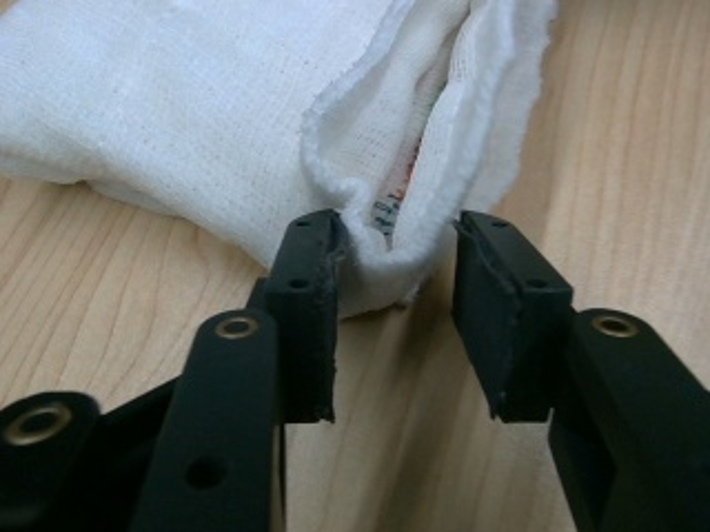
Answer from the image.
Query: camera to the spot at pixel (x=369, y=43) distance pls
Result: Approximately 10.9 centimetres.
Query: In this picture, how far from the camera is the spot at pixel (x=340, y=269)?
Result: Approximately 9.7 centimetres.
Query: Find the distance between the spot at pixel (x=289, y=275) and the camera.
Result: Approximately 7.7 centimetres.
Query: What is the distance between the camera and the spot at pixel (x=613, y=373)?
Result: Approximately 6.1 centimetres.
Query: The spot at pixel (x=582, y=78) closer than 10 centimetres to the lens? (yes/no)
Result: No.
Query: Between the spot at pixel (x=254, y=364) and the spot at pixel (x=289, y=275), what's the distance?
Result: Approximately 1.8 centimetres.
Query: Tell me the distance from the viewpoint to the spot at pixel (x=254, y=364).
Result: Approximately 6.4 centimetres.
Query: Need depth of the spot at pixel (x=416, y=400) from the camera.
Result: Approximately 10.5 centimetres.
